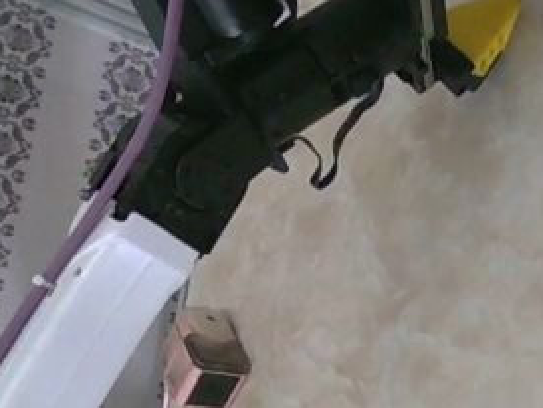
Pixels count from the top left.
[request] Let me know the depth of the spot at pixel (x=36, y=381).
1) 399 mm 2) 785 mm
[reply] 1
[request] How far are the spot at pixel (x=169, y=407) and the spot at pixel (x=395, y=100) from each other?
1) 284 mm 2) 418 mm
[reply] 2
[request] What's the depth to the spot at pixel (x=189, y=377)?
1) 307 mm 2) 204 mm 3) 697 mm 4) 463 mm
[reply] 3
[request] Between the spot at pixel (x=169, y=407) and the spot at pixel (x=314, y=341), which is at greater depth?
1) the spot at pixel (x=314, y=341) 2) the spot at pixel (x=169, y=407)
[reply] 2
[request] What's the camera-distance offset of the spot at pixel (x=395, y=100) beyond the spot at pixel (x=165, y=34)?
1) 363 mm 2) 228 mm 3) 143 mm 4) 90 mm
[reply] 2
[request] The spot at pixel (x=189, y=377) and the spot at pixel (x=165, y=34): distance?
1) 377 mm 2) 215 mm
[reply] 1
[request] how far the spot at pixel (x=472, y=254) from the spot at pixel (x=314, y=341)
1) 179 mm 2) 96 mm
[reply] 1
[request] Distance of the spot at pixel (x=472, y=254) from the lens?
1) 284 mm 2) 520 mm
[reply] 2
